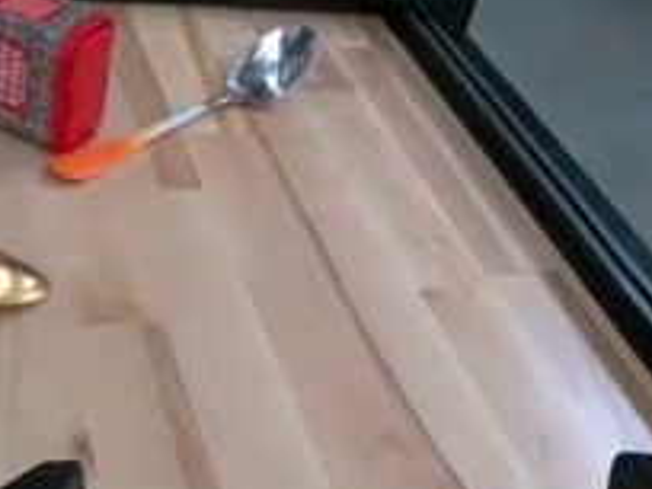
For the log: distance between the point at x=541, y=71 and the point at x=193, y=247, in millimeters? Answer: 2457
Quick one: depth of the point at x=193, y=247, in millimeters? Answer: 501
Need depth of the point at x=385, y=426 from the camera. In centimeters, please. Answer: 44
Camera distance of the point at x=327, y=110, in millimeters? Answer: 635
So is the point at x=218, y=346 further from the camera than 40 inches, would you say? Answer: No
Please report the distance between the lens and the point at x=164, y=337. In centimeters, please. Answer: 45
